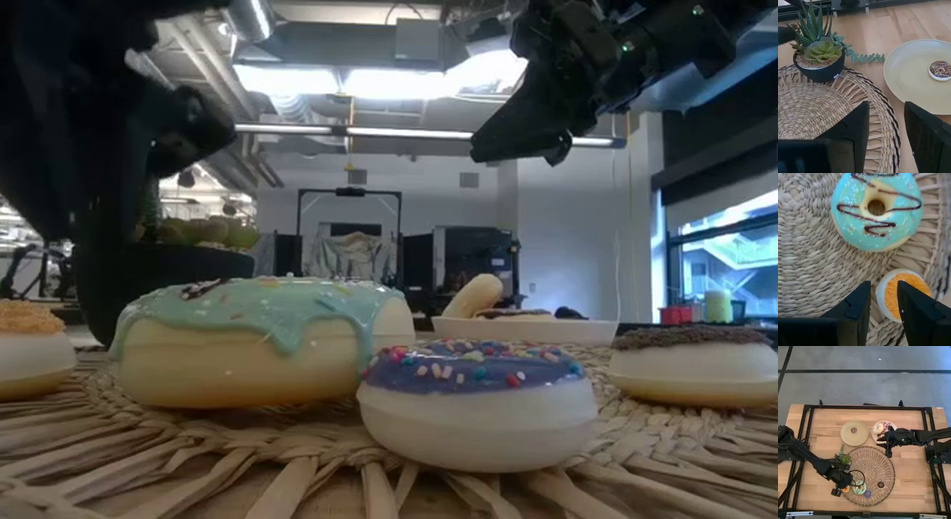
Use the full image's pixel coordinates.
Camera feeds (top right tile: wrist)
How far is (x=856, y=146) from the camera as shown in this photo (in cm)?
6.4

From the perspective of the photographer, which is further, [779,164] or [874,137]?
[874,137]

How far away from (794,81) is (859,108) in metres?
0.303

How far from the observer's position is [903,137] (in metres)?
0.256

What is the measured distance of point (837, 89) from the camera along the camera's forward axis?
32.8 cm

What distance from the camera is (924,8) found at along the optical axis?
50.1 centimetres

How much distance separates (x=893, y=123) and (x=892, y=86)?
0.071m

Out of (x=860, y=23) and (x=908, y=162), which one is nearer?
(x=908, y=162)

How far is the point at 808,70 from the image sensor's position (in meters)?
0.293

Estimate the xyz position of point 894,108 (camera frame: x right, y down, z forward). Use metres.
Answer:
(0.056, 0.042, 0.290)

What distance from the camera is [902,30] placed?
1.440 ft

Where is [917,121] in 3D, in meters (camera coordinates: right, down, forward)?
(0.028, 0.018, 0.081)

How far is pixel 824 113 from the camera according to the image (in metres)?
0.294

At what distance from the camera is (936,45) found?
0.357 meters

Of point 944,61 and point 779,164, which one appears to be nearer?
point 779,164

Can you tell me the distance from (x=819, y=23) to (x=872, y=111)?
191 millimetres

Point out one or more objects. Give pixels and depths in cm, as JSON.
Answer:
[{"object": "small potted succulent", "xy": [819, 53], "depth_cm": 28.6}, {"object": "small brown donut", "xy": [941, 69], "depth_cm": 31.2}, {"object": "yellow plate", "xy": [920, 91], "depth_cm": 30.1}]

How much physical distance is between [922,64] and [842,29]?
0.263 metres
